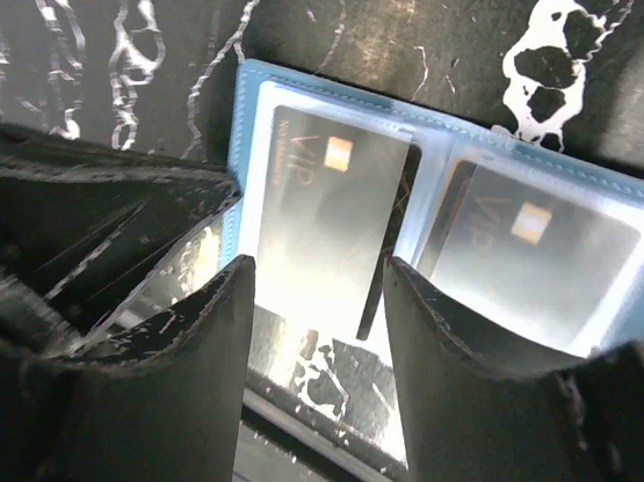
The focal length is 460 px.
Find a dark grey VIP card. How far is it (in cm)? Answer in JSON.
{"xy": [340, 180], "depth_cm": 16.5}
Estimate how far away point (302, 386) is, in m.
0.224
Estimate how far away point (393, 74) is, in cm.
15.2
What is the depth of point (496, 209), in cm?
14.7
